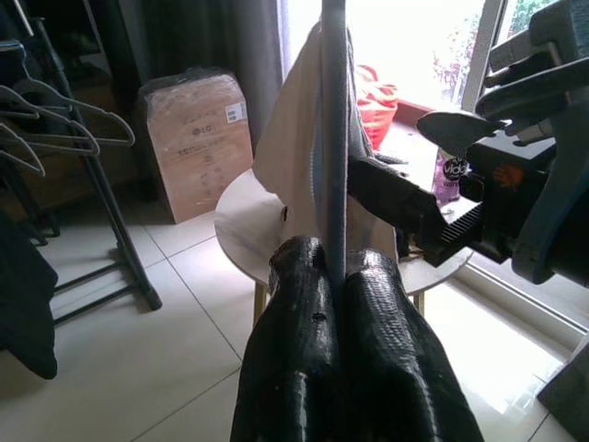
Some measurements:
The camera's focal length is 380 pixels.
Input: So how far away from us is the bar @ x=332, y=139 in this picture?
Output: 3.1 inches
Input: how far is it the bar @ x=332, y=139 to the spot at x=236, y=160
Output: 54.0 inches
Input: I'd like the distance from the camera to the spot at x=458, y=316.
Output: 42.7 inches
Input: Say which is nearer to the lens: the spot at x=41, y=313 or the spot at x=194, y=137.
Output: the spot at x=41, y=313
